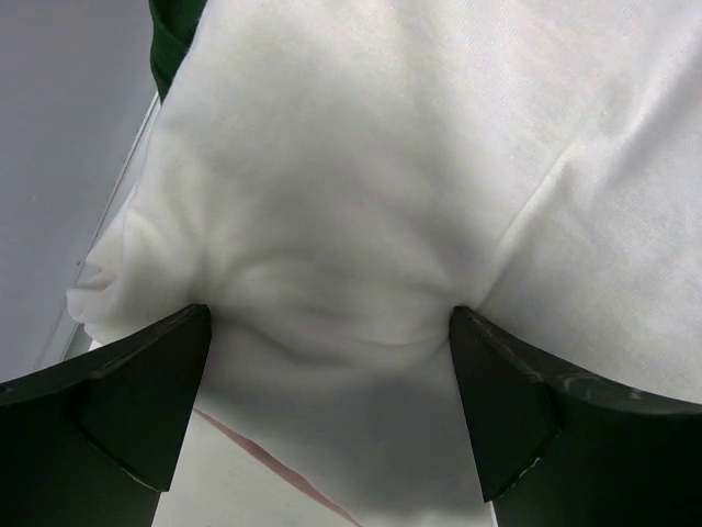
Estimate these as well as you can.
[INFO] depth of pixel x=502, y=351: 100 mm
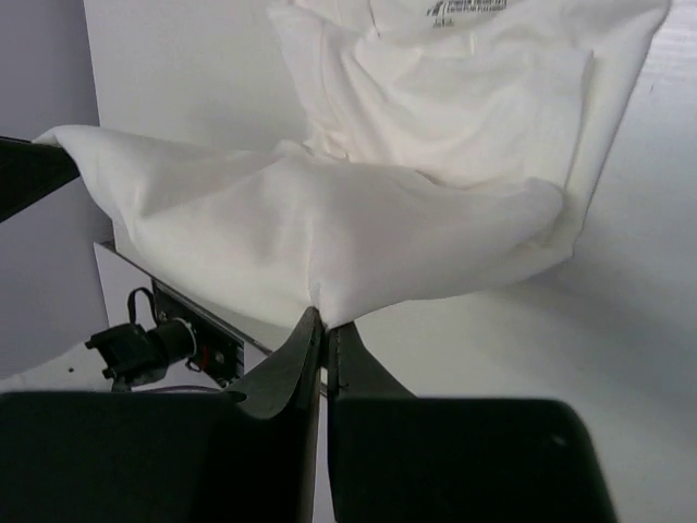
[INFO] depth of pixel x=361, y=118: 366 mm
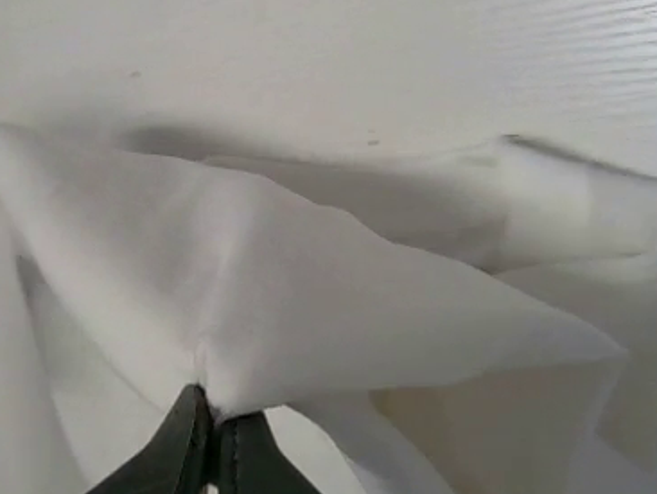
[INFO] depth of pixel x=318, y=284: 176 mm
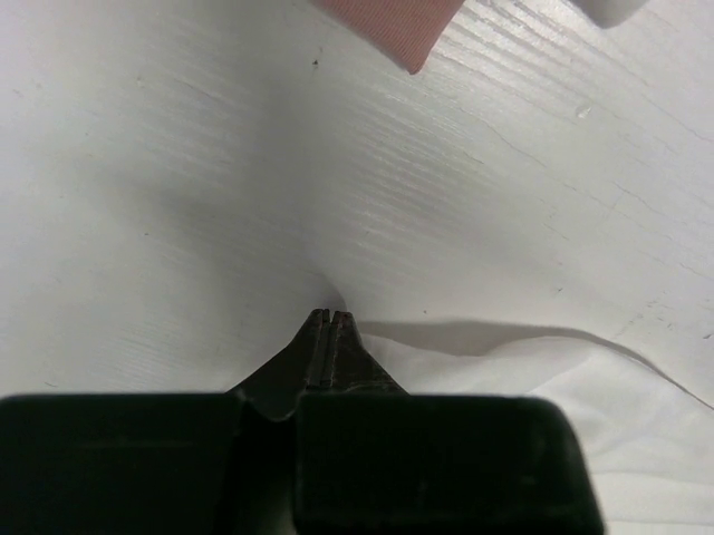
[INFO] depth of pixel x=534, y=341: 161 mm
